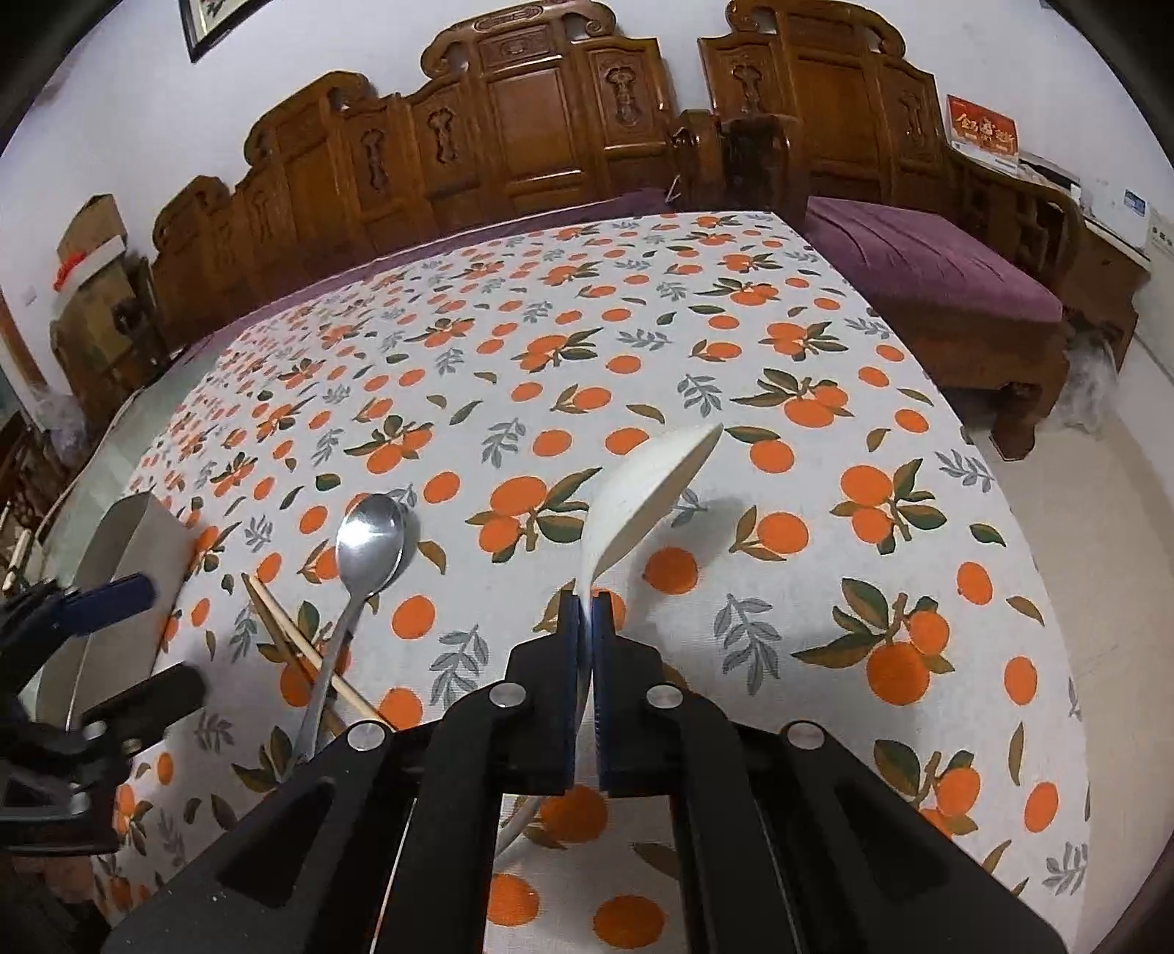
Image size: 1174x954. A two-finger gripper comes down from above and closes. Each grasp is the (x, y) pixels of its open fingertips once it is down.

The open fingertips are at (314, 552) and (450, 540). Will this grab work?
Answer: Yes

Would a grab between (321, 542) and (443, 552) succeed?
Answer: Yes

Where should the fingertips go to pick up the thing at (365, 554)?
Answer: [[333, 547], [426, 542]]

